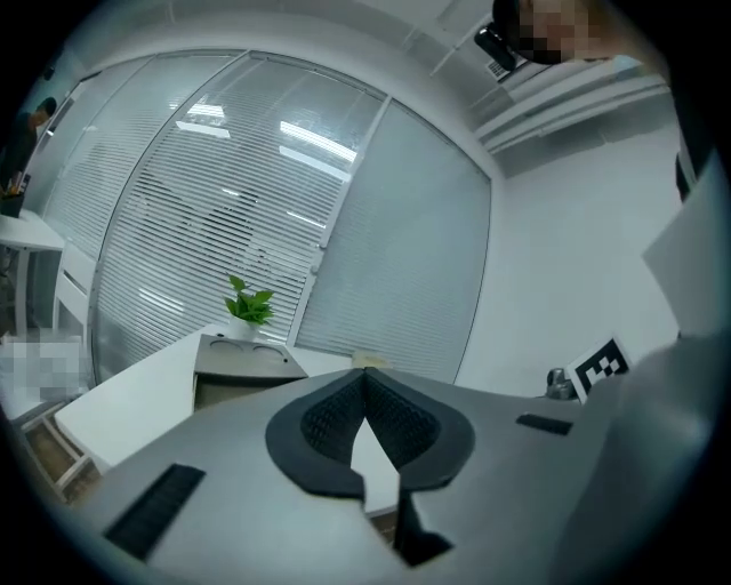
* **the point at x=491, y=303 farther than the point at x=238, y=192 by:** 567 millimeters
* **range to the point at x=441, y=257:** 950 millimeters
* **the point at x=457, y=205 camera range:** 1006 millimeters
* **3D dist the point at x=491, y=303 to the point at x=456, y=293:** 416 millimeters
